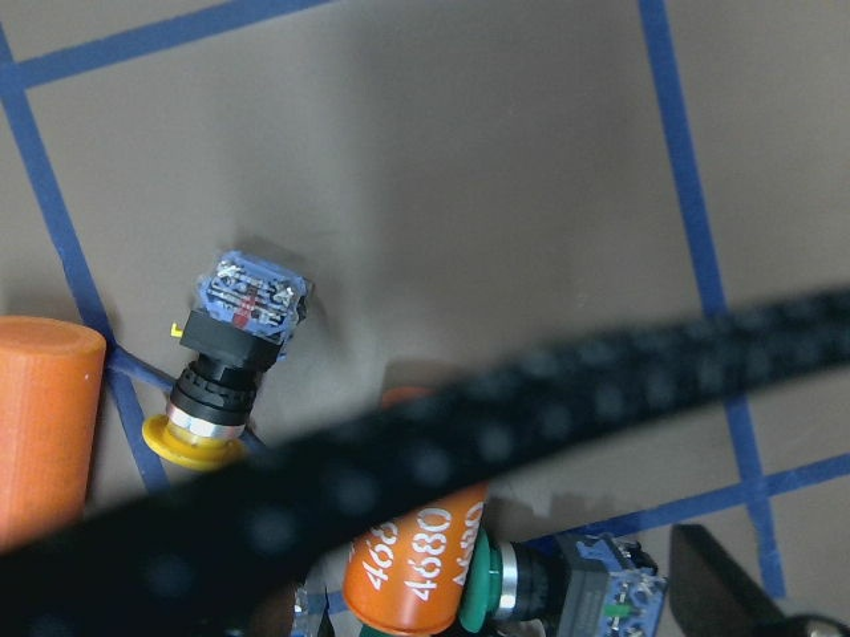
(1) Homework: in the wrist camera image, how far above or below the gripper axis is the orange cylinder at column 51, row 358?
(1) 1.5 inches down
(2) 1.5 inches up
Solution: 2
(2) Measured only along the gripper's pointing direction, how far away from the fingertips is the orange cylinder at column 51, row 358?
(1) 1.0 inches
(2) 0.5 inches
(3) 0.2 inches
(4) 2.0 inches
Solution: 4
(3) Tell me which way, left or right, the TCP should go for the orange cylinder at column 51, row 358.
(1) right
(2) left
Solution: 2
